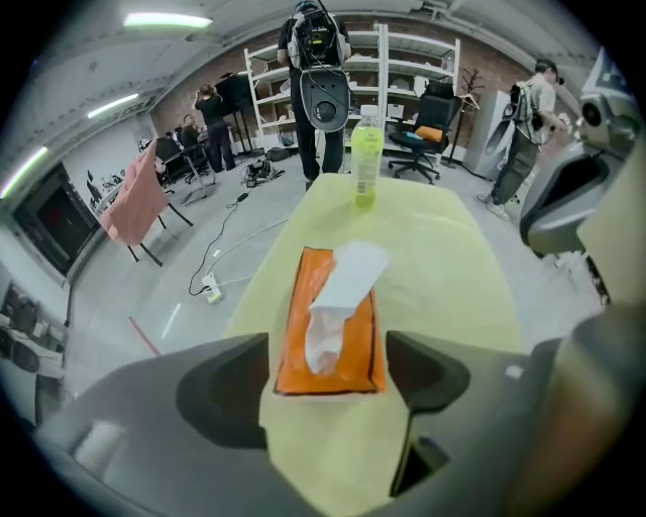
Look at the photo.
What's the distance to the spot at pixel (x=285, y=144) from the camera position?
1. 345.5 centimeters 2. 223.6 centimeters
2
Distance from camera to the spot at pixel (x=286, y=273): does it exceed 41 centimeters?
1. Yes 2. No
2
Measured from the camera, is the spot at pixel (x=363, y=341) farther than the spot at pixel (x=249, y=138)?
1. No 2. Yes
1
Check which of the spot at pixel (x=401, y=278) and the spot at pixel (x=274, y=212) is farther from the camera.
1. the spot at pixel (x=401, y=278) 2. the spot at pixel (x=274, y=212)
2
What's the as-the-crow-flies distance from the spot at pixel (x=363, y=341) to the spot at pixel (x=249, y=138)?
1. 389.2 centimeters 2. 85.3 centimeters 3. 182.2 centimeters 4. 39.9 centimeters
1
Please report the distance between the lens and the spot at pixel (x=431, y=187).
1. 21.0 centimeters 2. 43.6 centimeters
2
